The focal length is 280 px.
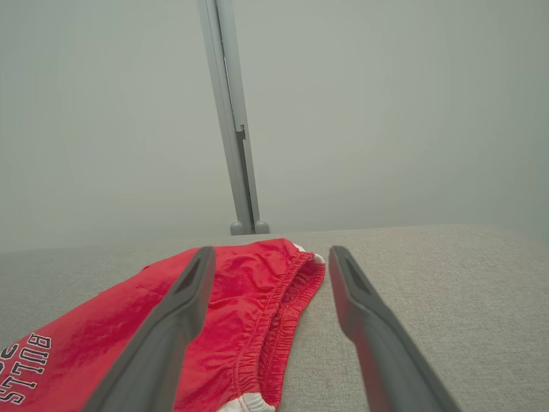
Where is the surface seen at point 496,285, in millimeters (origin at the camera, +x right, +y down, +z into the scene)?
(247, 89, 308)

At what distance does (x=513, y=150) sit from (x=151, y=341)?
34.06 inches

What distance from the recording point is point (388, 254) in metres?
0.382

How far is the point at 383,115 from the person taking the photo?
0.666 m

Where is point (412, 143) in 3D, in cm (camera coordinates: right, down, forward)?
(32.5, -14.5, 68.6)

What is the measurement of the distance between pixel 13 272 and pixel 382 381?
584 mm

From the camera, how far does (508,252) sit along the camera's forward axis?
370mm

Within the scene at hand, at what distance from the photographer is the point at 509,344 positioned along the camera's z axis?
23.7cm

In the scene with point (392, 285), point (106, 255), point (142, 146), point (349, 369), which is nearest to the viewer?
point (349, 369)

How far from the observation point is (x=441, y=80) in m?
0.630

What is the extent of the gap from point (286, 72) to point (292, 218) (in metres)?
0.357

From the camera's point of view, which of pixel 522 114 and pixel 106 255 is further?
pixel 522 114

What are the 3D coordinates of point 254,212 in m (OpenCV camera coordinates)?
(-0.056, 0.018, 0.793)

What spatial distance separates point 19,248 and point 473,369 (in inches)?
47.60

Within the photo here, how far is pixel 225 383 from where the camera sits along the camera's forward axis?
0.613 ft

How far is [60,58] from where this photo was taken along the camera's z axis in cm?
65.8

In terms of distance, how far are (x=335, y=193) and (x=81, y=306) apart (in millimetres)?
616

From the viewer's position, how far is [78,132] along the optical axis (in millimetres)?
725

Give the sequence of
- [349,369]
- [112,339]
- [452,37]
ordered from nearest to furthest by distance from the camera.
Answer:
[349,369]
[112,339]
[452,37]

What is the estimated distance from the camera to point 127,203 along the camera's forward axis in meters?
0.799

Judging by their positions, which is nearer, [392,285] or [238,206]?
[392,285]

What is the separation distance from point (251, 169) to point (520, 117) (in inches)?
24.64

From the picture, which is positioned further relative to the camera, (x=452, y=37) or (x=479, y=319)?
(x=452, y=37)
